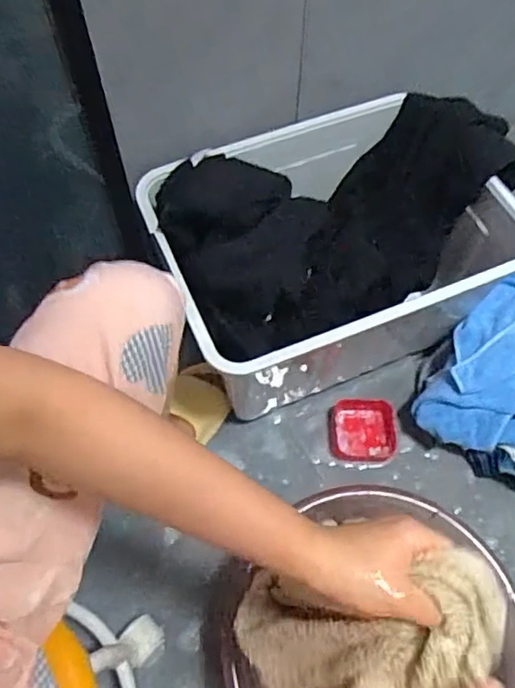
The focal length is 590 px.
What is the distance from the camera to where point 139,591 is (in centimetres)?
77.8

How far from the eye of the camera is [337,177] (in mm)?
868

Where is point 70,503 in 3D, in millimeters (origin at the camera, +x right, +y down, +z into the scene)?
(-158, 133, 501)

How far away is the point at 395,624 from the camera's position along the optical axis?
42.8 centimetres

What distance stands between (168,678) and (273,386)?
38.8cm

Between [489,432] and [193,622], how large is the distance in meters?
0.463

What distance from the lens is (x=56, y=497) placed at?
485mm

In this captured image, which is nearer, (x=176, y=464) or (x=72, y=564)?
(x=176, y=464)

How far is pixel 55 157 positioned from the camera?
611 mm

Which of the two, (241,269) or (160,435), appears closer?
(160,435)

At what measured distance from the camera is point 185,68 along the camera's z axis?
69.8 cm

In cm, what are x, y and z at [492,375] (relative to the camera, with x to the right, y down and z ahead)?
(31.8, 4.1, 80.6)

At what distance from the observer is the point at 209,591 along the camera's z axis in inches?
30.89

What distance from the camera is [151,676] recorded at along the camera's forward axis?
0.751m

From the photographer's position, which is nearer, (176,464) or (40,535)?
(176,464)

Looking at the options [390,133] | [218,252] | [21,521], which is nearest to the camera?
[21,521]

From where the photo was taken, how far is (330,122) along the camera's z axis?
2.690 ft

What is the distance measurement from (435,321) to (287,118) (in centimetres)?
36.1

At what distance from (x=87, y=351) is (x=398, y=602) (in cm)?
28.2

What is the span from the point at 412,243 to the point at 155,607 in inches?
22.89

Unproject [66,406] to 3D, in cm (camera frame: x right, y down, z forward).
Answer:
(-12.0, 3.9, 36.9)

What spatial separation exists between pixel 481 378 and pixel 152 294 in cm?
51.8

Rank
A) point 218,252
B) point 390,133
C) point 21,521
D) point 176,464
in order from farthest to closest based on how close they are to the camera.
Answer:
1. point 390,133
2. point 218,252
3. point 21,521
4. point 176,464
